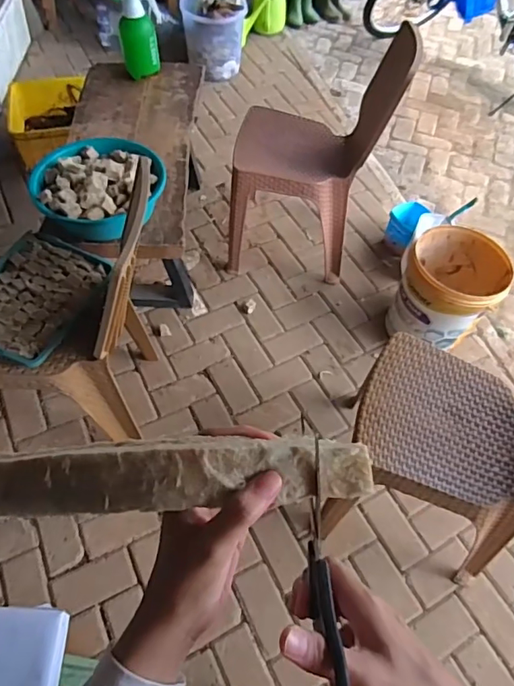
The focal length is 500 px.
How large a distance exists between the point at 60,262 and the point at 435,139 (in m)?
2.034

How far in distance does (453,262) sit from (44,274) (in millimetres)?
1281

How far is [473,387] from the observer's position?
1.177 metres

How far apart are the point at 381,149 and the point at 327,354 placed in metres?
1.271

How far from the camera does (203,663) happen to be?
3.897 feet

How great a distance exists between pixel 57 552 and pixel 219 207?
145.4 centimetres

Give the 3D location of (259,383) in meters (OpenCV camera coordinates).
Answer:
(0.007, 0.132, 1.644)

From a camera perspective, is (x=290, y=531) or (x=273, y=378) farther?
(x=273, y=378)

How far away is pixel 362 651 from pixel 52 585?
122.9cm

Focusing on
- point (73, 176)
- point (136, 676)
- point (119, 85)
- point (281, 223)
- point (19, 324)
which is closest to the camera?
point (136, 676)

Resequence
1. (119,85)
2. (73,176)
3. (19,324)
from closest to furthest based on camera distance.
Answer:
(19,324) < (73,176) < (119,85)

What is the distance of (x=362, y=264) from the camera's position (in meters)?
1.995

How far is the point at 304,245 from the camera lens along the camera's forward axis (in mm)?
1986

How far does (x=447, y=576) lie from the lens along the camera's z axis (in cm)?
131.8

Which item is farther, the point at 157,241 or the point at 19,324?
the point at 157,241

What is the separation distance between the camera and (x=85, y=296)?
1250mm

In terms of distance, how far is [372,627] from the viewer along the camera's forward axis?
1.027 ft

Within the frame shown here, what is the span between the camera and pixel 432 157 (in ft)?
8.028

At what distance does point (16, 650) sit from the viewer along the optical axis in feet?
1.754

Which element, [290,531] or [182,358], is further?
[182,358]

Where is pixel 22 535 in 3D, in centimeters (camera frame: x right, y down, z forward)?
(-63.4, 52.0, 134.8)

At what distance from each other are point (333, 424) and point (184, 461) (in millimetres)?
1302

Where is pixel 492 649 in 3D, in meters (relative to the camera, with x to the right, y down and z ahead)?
(0.582, 0.759, 1.227)
